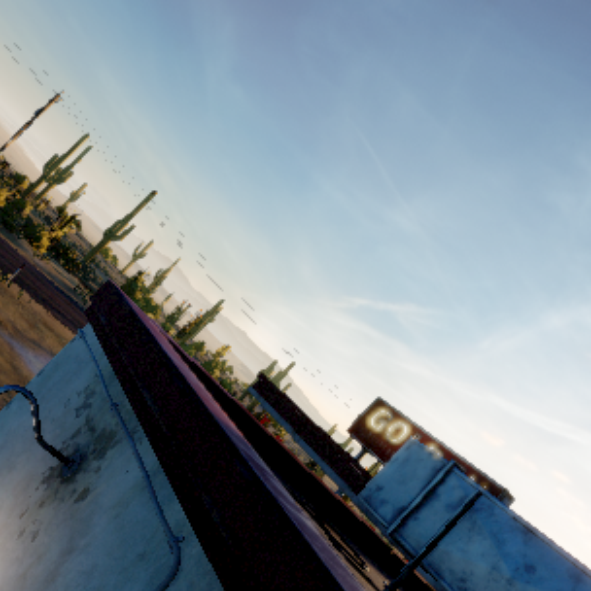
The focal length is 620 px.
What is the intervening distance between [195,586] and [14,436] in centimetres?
192

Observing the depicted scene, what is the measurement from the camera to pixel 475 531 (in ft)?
8.66

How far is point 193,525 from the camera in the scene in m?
1.96

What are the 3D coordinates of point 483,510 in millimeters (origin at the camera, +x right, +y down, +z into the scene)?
(721, 853, 2682)

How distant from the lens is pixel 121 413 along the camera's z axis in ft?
9.19

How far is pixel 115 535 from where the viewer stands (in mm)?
2234

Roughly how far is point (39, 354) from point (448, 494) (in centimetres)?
1932

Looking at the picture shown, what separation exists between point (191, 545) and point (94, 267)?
66164 mm

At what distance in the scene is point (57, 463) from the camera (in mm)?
2831

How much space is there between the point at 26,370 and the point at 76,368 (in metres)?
15.4

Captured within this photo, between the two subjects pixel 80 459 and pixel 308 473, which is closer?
pixel 80 459

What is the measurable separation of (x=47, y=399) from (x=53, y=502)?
89cm

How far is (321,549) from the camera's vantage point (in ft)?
5.83

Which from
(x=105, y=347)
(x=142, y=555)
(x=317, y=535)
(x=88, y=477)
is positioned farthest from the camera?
(x=105, y=347)

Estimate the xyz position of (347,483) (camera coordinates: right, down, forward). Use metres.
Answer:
(1.16, 4.77, 16.59)

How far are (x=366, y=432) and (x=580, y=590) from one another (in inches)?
717

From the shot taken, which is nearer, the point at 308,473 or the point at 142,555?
the point at 142,555

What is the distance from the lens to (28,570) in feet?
7.86

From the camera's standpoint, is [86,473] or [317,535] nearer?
[317,535]

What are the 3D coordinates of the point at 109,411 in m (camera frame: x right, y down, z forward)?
(-0.89, 0.54, 2.87)

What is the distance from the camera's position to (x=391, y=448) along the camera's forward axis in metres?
19.2

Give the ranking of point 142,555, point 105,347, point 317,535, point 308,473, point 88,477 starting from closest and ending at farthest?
1. point 317,535
2. point 142,555
3. point 88,477
4. point 105,347
5. point 308,473

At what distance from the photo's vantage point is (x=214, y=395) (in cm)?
407
